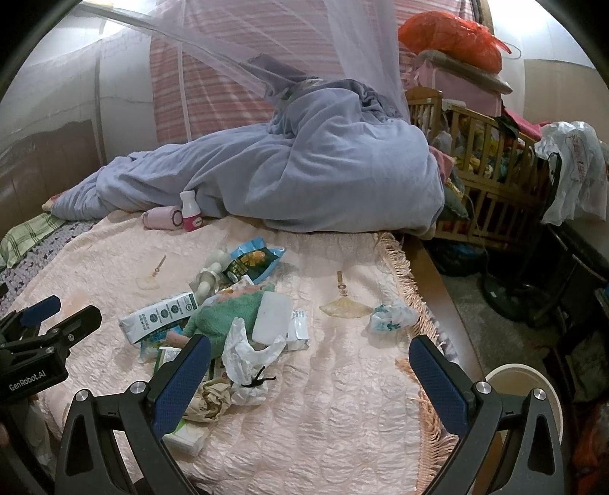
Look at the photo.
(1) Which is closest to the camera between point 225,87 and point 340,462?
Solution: point 340,462
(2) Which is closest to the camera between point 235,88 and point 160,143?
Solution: point 235,88
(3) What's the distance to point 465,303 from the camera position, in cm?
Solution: 98.8 cm
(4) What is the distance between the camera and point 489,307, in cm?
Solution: 95.1 cm
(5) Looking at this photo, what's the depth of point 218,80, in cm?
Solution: 87.9 cm
